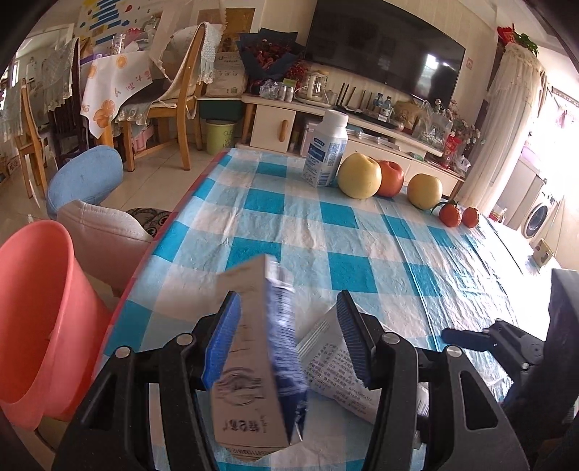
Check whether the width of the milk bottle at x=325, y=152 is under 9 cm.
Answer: Yep.
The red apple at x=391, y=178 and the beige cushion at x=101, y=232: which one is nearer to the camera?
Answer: The beige cushion.
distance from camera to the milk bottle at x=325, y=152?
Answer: About 0.338 m.
